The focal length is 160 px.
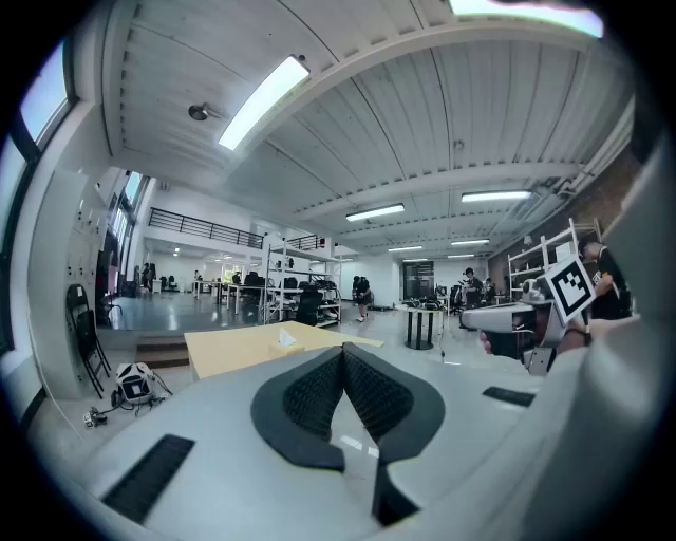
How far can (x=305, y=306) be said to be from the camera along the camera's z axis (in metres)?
2.816

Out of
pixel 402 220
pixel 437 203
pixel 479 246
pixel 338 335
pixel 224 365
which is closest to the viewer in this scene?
pixel 224 365

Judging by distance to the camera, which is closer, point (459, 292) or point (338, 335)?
point (338, 335)

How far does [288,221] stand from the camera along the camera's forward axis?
11.401 feet

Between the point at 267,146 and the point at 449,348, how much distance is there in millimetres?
4142

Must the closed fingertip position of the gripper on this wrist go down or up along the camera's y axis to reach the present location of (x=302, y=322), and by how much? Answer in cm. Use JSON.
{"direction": "down", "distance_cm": 86.3}

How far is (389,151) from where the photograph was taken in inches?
66.42

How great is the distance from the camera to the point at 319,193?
2758 millimetres

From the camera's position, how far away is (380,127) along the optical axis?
1.344 metres

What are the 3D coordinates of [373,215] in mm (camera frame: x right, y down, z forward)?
(624, -981, 2755)

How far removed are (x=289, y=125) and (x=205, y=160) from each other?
140.0 cm

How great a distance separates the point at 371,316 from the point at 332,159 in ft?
15.551

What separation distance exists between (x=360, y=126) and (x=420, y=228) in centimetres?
344.0

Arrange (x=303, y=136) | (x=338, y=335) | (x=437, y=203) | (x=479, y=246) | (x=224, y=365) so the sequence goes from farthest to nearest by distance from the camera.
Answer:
(x=479, y=246) > (x=437, y=203) > (x=303, y=136) > (x=338, y=335) > (x=224, y=365)

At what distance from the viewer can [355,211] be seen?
11.469ft

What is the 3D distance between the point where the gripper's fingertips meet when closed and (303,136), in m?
2.144

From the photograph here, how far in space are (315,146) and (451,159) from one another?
1.785m

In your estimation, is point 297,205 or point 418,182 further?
point 297,205

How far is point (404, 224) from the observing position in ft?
12.941

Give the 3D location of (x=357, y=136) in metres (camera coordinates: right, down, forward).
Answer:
(0.214, -1.510, 1.502)

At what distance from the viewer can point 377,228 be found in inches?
172.06

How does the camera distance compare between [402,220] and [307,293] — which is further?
[402,220]

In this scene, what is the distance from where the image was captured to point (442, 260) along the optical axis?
5807 millimetres

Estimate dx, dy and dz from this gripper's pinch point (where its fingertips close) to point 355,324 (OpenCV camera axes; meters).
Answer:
(0.446, 1.463, 4.081)

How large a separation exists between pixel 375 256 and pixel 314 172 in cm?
417.9

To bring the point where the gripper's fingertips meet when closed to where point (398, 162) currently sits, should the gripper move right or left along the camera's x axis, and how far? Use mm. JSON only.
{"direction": "right", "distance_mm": 808}

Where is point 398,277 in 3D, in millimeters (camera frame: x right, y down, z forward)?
(2338, 313, 5988)
